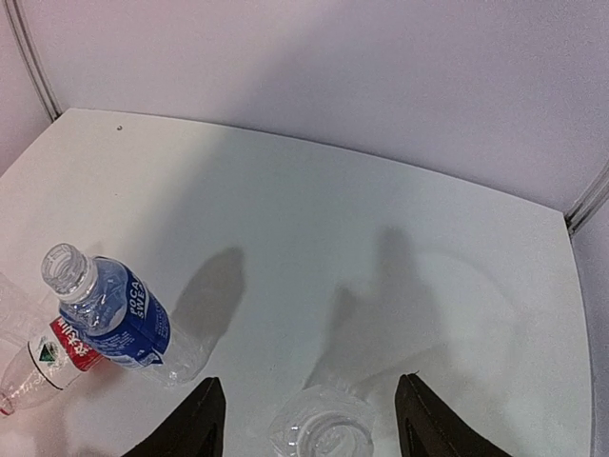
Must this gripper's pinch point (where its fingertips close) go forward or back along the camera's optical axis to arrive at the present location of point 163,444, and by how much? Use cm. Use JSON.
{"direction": "back", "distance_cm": 3.7}

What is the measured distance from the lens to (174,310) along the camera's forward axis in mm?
346

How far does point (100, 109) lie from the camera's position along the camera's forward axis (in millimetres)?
596

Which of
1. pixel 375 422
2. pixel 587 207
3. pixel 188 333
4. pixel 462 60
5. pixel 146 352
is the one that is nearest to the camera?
pixel 146 352

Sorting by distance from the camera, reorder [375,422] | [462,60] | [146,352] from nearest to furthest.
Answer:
[146,352] < [375,422] < [462,60]

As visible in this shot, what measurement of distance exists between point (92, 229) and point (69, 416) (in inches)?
10.37

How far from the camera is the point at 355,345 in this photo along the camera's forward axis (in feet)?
1.094

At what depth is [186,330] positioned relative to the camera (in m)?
0.332

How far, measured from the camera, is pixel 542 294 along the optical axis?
0.373 metres

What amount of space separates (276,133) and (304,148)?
64 mm

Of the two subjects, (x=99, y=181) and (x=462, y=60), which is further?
(x=99, y=181)

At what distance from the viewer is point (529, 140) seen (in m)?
0.407

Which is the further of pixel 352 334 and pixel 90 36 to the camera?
pixel 90 36

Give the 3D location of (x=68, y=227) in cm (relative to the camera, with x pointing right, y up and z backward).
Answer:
(-36.5, 0.0, -40.8)

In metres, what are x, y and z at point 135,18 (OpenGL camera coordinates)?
(-0.284, 0.347, -0.412)

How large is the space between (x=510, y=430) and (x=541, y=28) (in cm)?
48.6

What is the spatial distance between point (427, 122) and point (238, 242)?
12.79 inches

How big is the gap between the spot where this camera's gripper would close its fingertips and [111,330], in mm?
138

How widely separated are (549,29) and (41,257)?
0.768 m

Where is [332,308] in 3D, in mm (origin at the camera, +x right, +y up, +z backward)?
(30, -92, -358)

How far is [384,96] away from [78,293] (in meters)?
0.441

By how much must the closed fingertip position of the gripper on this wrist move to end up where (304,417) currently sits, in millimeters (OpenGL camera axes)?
(-2, -135, -191)

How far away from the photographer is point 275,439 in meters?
0.269

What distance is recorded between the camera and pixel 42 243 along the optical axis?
386mm

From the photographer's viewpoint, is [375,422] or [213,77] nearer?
[375,422]

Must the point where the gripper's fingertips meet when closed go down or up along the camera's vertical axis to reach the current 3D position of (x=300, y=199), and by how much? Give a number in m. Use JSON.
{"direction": "up", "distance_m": 0.091}

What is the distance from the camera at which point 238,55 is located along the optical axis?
0.440 m
